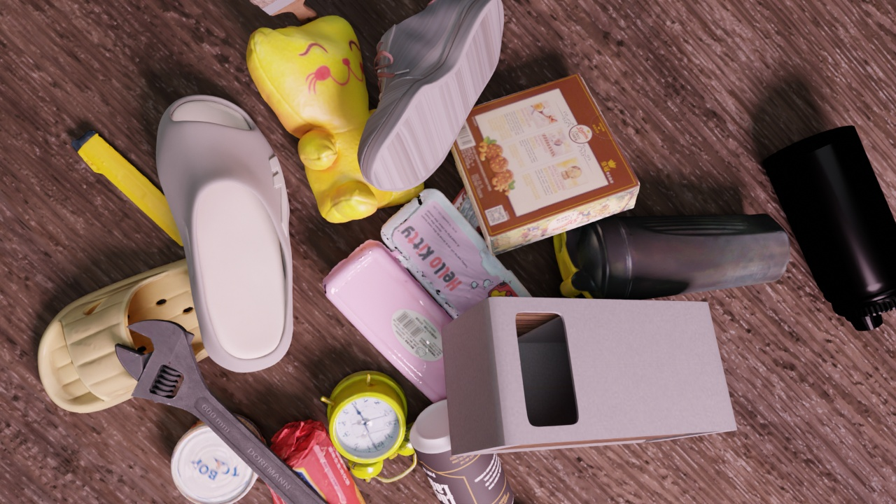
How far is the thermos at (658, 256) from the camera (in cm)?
64.1
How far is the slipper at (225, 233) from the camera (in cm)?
58.0
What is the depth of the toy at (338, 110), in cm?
61.1
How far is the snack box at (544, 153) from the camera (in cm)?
61.5
